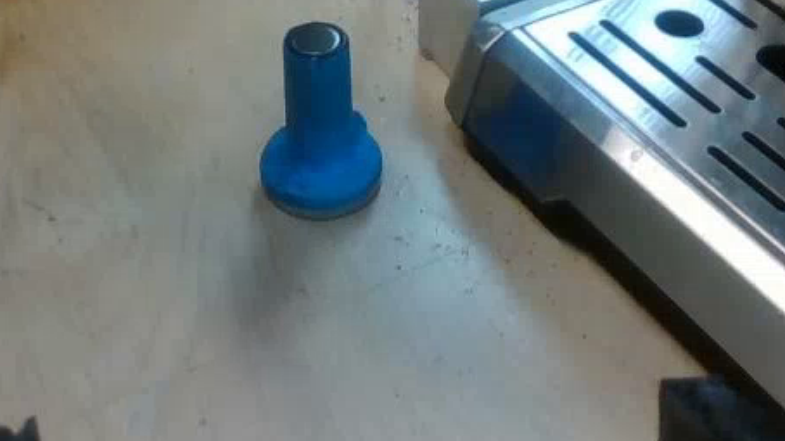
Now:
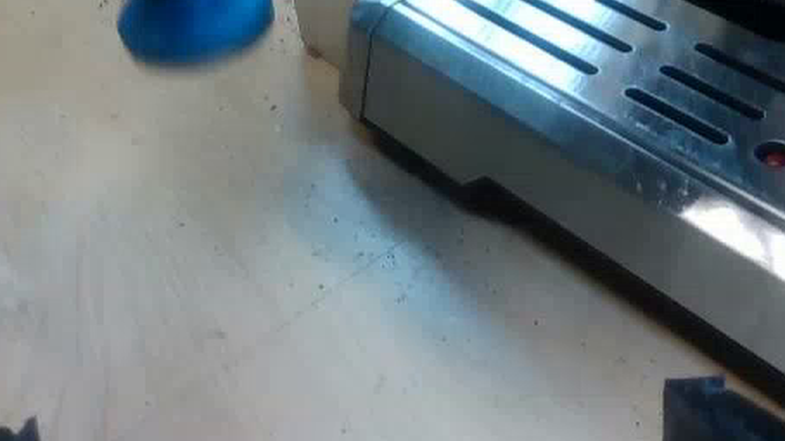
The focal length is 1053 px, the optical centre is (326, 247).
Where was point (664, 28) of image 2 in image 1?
[753, 98]
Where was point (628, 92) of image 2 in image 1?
[710, 149]
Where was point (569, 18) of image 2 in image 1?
[669, 72]
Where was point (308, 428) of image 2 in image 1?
[368, 387]
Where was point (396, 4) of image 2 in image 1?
[515, 29]
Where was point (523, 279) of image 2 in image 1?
[580, 296]
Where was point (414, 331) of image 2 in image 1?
[475, 322]
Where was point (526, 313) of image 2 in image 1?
[578, 327]
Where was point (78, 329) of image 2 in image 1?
[180, 263]
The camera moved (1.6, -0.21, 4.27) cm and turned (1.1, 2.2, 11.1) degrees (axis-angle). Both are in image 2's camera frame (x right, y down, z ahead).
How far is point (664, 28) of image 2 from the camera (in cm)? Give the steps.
Same point in image 1: (753, 98)
Lens distortion: small
Without the rotation = (753, 98) rotated by (-1.1, -2.2, -11.1) degrees = (672, 46)
Disparity in y = 46 - 28 = 18 px
Pixels from centre = 46 - 247 = -201 px
Depth = (focal length · move down - pixels from centre · move ahead) / disparity = (1053 · (-0.21) - (-201) · 4.27) / 18 = (-221.13 - (-858.27)) / 18 = 637.14 / 18 = 35.4 cm
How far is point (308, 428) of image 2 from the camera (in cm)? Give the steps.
Same point in image 1: (368, 387)
Lens distortion: small
Without the rotation = (368, 387) rotated by (-1.1, -2.2, -11.1) degrees = (356, 400)
Disparity in x = 356 - 308 = 48 px
Pixels from centre = 356 - 326 = 30 px
Depth = (focal length · move right - pixels from centre · move ahead) / disparity = (1053 · 1.6 - 30 · 4.27) / 48 = (1684.8 - 128.1) / 48 = 1556.7 / 48 = 32.4 cm
